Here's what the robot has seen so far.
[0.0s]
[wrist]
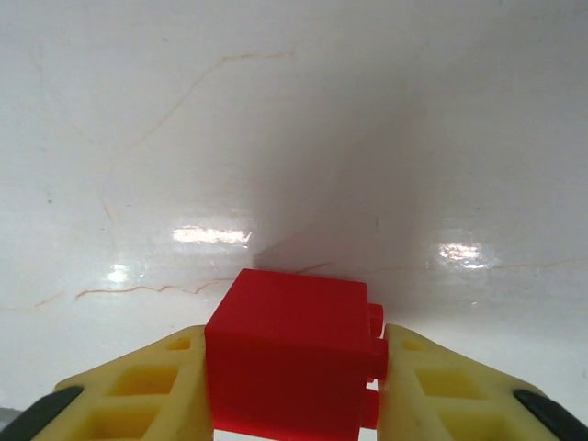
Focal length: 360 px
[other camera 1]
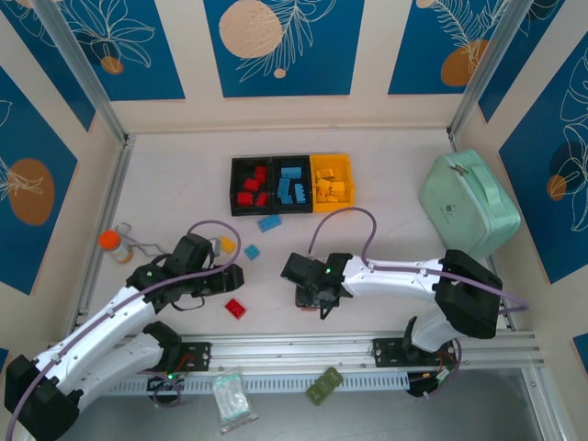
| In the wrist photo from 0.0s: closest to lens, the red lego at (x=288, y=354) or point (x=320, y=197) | red lego at (x=288, y=354) |
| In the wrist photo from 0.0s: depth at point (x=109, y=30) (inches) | 4 |
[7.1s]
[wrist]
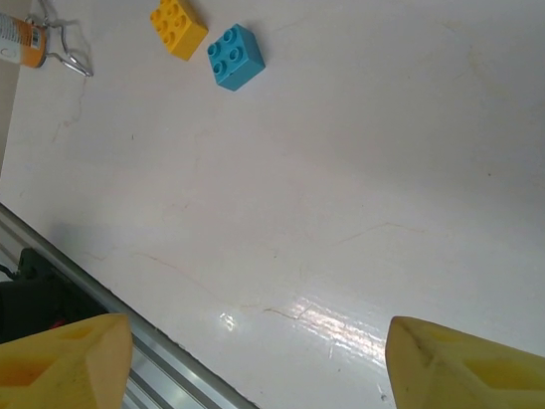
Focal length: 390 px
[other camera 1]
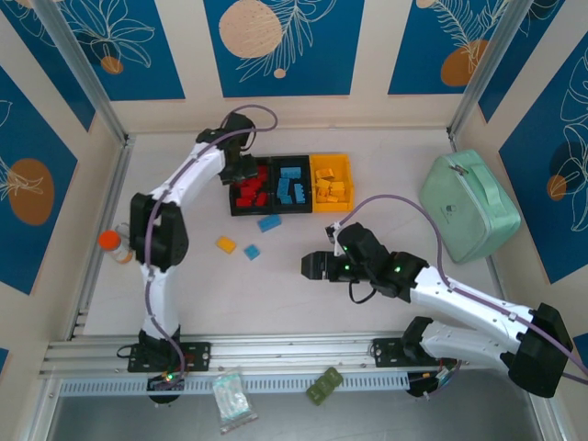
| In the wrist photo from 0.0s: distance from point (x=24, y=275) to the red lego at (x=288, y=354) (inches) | 5 |
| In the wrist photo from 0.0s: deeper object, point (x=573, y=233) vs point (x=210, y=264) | point (x=210, y=264) |
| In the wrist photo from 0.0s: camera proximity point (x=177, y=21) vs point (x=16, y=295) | point (x=177, y=21) |
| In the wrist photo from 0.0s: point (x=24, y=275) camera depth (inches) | 5 |
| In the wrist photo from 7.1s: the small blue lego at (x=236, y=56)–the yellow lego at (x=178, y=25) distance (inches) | 3 |
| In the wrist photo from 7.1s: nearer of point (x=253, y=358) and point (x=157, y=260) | point (x=253, y=358) |
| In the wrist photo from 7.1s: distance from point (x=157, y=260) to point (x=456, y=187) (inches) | 9 |
